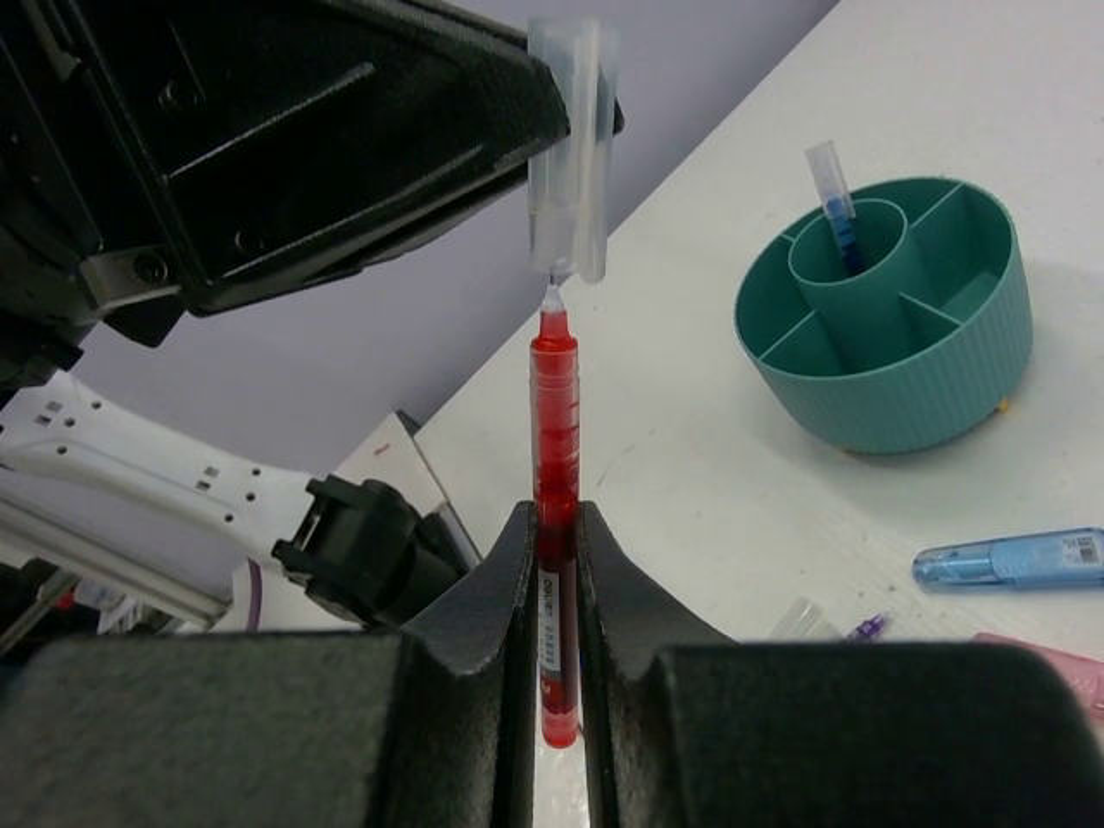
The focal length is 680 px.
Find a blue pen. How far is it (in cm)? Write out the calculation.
Position in the image: (1053, 559)
Opposite edges: (1007, 538), (1009, 587)
Span in pixels = √((1009 − 1007)² + (587 − 538)²) = 49 px
Real span ≈ 2.3 cm
Depth = focal length × real span ÷ span in pixels = 680 × 2.3 ÷ 49 = 31.9 cm
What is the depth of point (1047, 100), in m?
0.493
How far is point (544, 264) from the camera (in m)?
0.120
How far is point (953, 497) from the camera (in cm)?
37.0
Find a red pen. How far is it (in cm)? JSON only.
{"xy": [554, 352], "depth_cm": 12.4}
